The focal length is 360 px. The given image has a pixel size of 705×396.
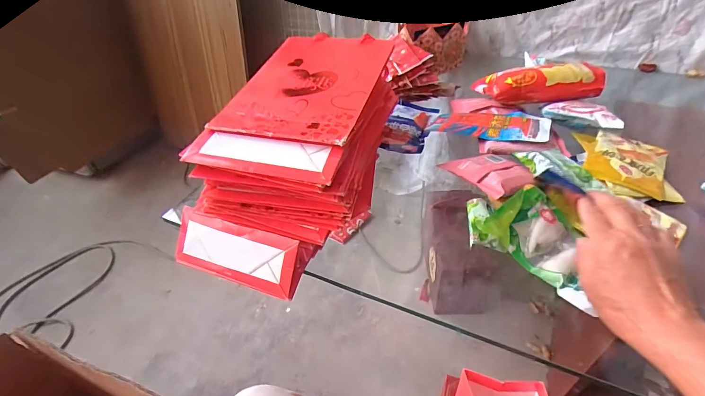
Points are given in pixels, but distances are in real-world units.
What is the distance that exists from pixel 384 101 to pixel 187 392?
0.754 m

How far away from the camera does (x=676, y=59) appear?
2.539 ft

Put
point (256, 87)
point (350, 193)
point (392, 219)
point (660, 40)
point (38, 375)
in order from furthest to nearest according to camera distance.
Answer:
1. point (392, 219)
2. point (660, 40)
3. point (38, 375)
4. point (256, 87)
5. point (350, 193)

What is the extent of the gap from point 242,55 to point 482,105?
757 mm

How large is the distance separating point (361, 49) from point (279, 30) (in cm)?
71.3

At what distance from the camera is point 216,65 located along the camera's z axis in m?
1.138

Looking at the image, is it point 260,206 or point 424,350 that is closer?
point 260,206

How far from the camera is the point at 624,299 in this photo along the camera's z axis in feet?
0.945

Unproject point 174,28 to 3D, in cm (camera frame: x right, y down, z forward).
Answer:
(-54.8, -52.3, 110.1)

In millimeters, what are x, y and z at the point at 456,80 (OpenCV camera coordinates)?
(280, -316, 962)

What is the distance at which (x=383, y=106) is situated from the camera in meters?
0.536

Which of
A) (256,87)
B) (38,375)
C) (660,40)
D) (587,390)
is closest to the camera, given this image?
(256,87)

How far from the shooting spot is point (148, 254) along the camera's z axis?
101.8 cm

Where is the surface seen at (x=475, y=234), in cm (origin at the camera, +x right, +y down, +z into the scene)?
(14.7, 4.4, 42.7)

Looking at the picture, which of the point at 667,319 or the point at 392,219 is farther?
the point at 392,219

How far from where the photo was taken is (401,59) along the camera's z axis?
2.358ft

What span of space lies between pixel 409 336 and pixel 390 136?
517 millimetres

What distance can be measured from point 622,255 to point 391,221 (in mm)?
824

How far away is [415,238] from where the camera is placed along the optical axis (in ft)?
3.617

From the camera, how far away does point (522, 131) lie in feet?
1.917

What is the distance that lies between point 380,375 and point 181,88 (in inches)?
42.92

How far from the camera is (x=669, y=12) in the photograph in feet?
2.414

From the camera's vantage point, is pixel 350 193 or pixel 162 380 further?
pixel 162 380
